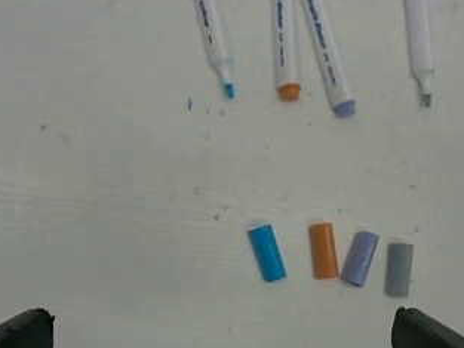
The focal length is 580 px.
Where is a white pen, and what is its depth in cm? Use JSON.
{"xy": [316, 12], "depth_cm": 33.3}
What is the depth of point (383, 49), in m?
0.345
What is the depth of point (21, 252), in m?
0.292
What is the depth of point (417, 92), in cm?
34.8
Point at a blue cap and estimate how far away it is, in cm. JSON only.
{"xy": [263, 242], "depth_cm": 31.2}
